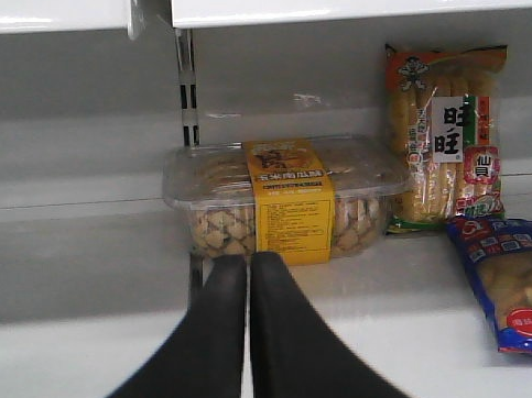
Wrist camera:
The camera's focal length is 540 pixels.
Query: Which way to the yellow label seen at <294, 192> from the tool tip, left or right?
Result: Right
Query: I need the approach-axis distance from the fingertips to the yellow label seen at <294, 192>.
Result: About 35.0 cm
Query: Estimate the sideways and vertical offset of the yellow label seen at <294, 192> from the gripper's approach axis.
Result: Right by 4.8 cm; down by 13.8 cm
